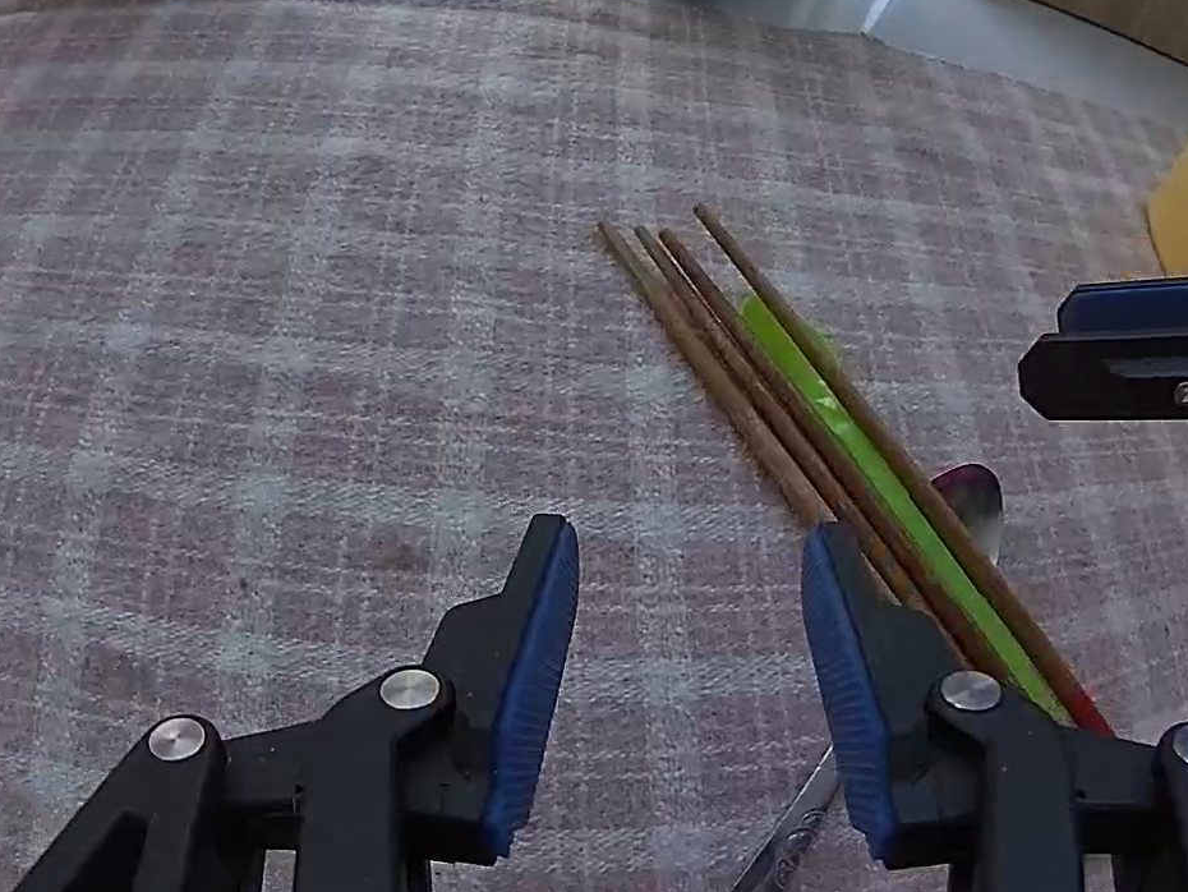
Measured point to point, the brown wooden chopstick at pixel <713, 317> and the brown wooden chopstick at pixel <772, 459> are 45 mm apart.
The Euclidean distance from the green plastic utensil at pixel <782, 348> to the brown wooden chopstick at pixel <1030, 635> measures 106 mm.
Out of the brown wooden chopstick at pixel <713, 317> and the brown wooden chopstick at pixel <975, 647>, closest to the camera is the brown wooden chopstick at pixel <975, 647>.
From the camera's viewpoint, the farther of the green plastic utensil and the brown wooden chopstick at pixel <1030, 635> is the green plastic utensil.
